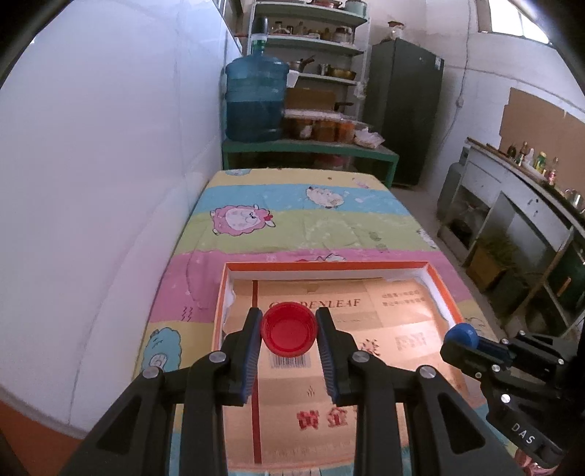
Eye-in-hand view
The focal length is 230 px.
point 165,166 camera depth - 306 mm
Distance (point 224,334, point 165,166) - 278 mm
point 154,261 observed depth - 273 mm
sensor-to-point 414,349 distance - 221 mm
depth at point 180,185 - 381 mm
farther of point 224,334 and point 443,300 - Point 443,300
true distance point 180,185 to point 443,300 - 488 mm
